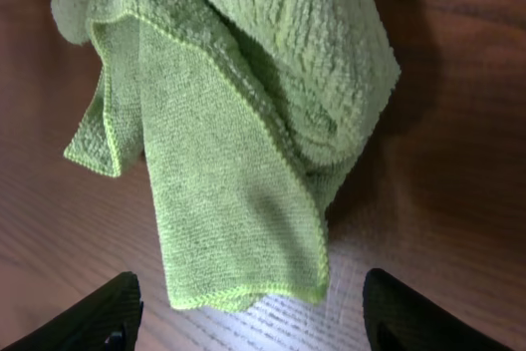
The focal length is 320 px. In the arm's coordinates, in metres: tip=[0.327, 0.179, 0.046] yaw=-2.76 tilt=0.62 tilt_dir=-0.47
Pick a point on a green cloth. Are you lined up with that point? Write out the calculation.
Green cloth: at (243, 89)
Going straight down, the gripper lands at: (273, 276)
Error right in the picture ≈ -0.004 m
Error up in the picture ≈ 0.063 m
Picture right, in the arm's axes = (cos(yaw), sin(yaw)) = (cos(-2.76), sin(-2.76)) = (-0.928, -0.372)
Picture up, in the arm's axes = (-sin(yaw), cos(yaw)) = (0.372, -0.928)
Move = error right × picture right + error up × picture up = -0.004 × (-0.928, -0.372) + 0.063 × (0.372, -0.928) = (0.027, -0.057) m
Target = tip + move = (0.327, 0.179) + (0.027, -0.057) = (0.354, 0.122) m
Length of the move = √(0.027² + (-0.057)²) = 0.063 m
Lined up (within 0.02 m)? 0.063 ≥ 0.02, so no
